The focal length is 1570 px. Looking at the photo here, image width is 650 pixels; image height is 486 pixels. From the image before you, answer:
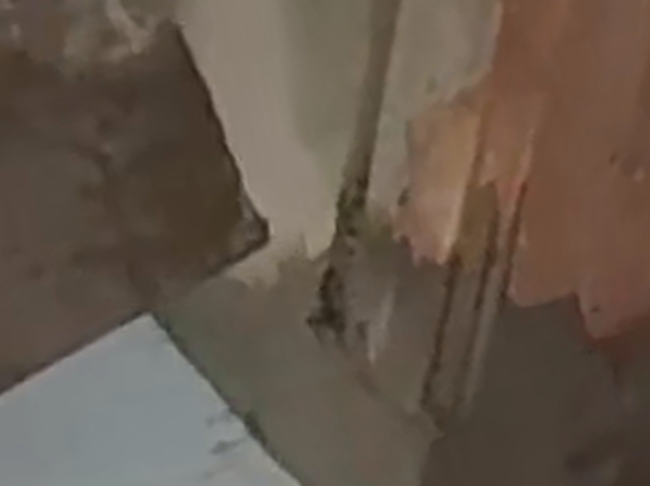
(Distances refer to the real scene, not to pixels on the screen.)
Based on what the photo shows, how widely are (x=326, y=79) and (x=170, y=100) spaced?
0.339 ft

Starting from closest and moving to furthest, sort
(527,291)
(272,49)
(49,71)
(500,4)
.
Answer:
(49,71) < (500,4) < (527,291) < (272,49)

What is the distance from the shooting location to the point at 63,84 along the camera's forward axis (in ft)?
1.163

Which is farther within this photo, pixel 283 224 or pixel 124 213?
pixel 283 224

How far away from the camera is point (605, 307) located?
45.4 centimetres

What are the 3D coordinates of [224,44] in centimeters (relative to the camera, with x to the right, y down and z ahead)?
(-3.3, -6.5, 51.5)

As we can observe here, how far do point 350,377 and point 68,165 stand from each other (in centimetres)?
15.0

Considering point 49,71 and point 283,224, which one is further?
point 283,224

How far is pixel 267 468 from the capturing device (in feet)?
1.718

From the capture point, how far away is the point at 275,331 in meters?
0.515

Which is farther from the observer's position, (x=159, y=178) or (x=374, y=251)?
(x=374, y=251)

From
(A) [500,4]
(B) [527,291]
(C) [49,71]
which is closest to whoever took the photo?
(C) [49,71]

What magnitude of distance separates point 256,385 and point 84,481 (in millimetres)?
67

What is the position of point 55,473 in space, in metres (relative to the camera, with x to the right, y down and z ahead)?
(-0.088, 0.075, 0.508)

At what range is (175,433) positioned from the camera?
1.749ft

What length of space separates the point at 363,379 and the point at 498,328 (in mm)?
53

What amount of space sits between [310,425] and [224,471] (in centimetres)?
3.6

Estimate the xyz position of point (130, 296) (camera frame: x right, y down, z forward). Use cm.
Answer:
(-4.5, 1.2, 36.4)

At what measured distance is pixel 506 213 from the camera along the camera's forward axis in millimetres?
418

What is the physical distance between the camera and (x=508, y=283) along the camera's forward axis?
432 mm

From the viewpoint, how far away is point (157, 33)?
1.220ft

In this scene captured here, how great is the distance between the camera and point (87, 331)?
14.12 inches

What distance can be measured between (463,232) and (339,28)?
3.03 inches
